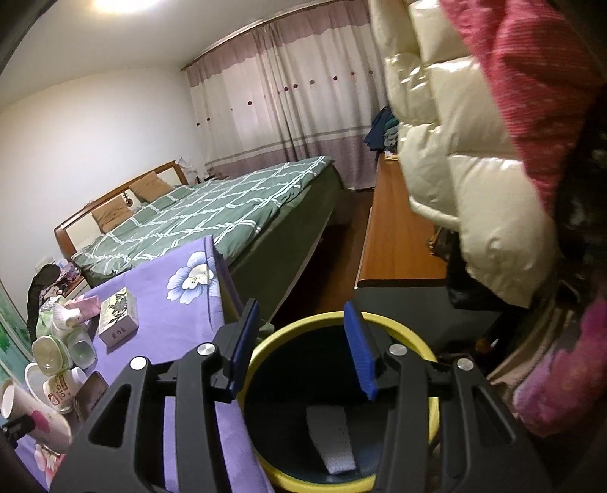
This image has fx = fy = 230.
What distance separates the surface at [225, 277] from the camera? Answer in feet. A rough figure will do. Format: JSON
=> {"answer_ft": 2}
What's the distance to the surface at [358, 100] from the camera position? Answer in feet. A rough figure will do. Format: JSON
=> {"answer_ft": 7}
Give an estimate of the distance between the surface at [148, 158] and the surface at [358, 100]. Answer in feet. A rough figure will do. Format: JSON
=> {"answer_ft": 9}
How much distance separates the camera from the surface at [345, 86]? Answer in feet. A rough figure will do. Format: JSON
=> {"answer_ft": 7}
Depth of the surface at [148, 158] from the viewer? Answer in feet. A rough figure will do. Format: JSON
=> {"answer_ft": 8}
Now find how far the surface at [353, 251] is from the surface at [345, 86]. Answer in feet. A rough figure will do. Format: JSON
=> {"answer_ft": 6}
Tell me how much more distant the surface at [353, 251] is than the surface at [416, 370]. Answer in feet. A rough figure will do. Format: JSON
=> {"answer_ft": 6}
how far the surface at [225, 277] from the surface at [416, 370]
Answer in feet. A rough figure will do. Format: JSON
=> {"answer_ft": 2}
